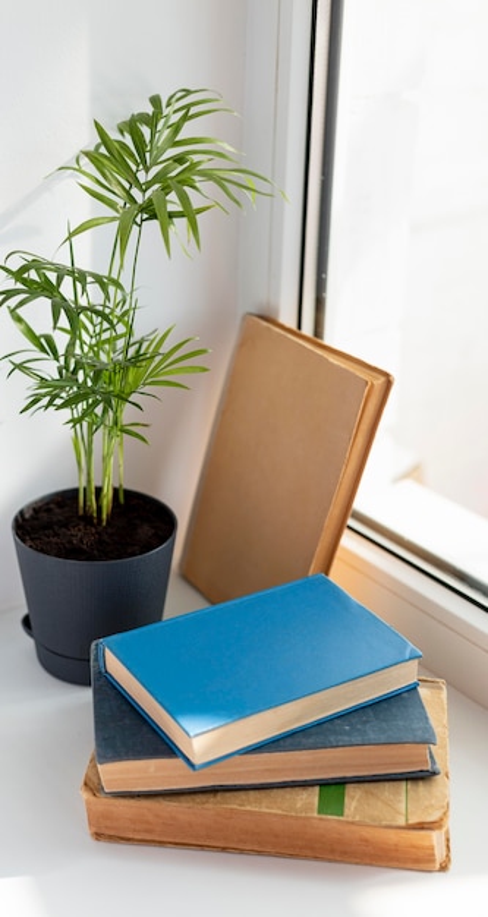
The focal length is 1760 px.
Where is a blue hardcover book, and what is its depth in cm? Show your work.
Location: (270, 762)
Edges: (97, 750), (434, 744)
Apparent size = sqrt((434 - 97)^2 + (750 - 744)^2) = 337 px
Physical size ≈ 20.4 cm
Depth = focal length * physical size / apparent size = 1760 * 20.4 / 337 = 106.5 cm
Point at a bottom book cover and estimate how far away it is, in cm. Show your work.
Location: (296, 816)
Edges: (88, 822), (446, 807)
Apparent size = sqrt((446 - 88)^2 + (822 - 807)^2) = 358 px
Physical size ≈ 21.5 cm
Depth = focal length * physical size / apparent size = 1760 * 21.5 / 358 = 105.7 cm
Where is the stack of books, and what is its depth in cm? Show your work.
Location: (270, 733)
Edges: (94, 712), (446, 753)
Apparent size = sqrt((446 - 94)^2 + (753 - 712)^2) = 354 px
Physical size ≈ 21.5 cm
Depth = focal length * physical size / apparent size = 1760 * 21.5 / 354 = 106.9 cm
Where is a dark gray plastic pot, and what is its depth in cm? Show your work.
Location: (88, 599)
Edges: (25, 630), (172, 557)
Apparent size = sqrt((172 - 25)^2 + (630 - 557)^2) = 164 px
Physical size ≈ 11.2 cm
Depth = focal length * physical size / apparent size = 1760 * 11.2 / 164 = 120.2 cm
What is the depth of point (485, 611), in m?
1.23
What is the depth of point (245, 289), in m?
1.35
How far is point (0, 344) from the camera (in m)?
1.24
